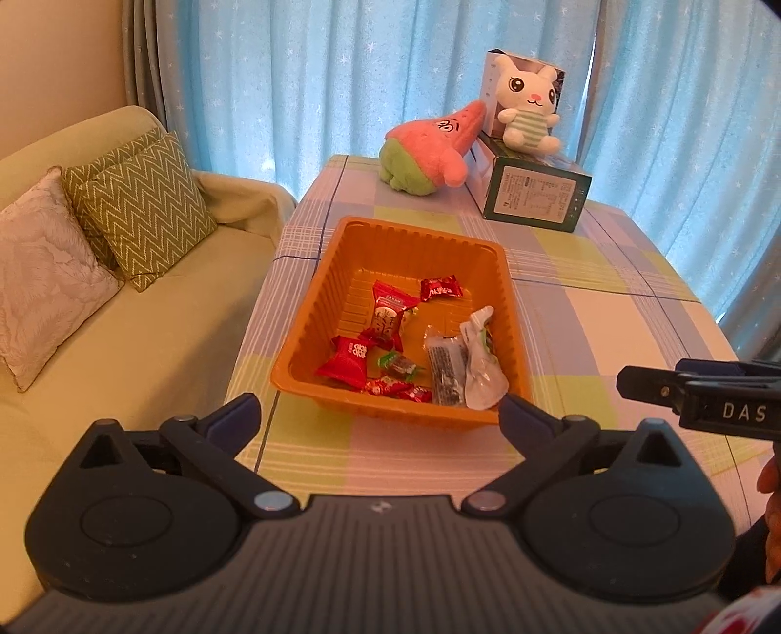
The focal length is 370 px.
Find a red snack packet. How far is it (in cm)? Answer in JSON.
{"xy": [345, 366], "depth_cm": 33.8}
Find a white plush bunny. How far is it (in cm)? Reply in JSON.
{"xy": [527, 95], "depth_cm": 52.3}
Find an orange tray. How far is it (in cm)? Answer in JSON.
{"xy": [364, 251], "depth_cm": 47.6}
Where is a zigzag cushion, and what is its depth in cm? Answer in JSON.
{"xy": [150, 212], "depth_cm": 87.2}
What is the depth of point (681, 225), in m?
0.794
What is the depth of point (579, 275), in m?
0.548
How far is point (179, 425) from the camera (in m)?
0.083
